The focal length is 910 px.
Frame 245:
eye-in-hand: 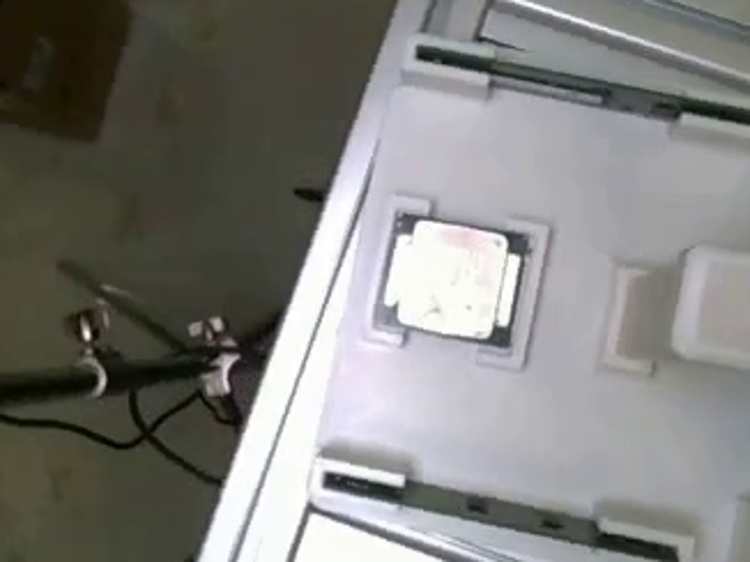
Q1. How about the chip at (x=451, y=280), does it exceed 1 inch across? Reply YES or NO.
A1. YES.

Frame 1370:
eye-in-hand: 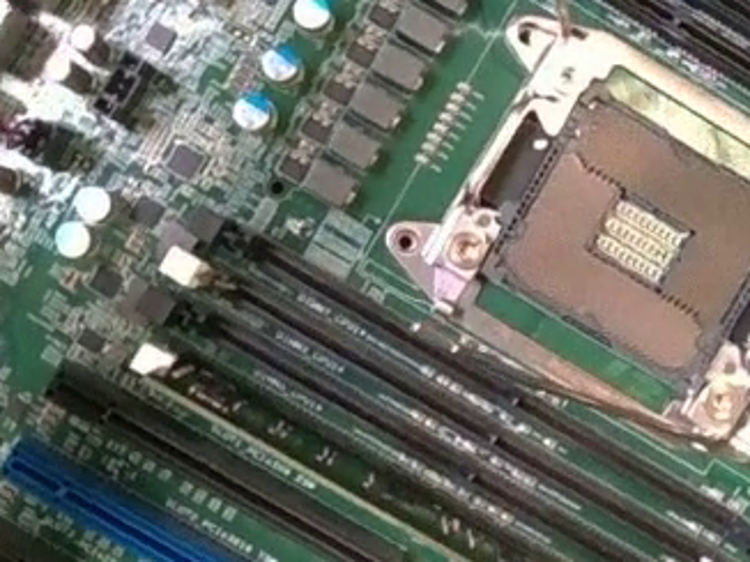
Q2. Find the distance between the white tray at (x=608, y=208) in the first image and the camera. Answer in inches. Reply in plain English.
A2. The distance between the lens and the white tray at (x=608, y=208) in the first image is 14.4 inches.

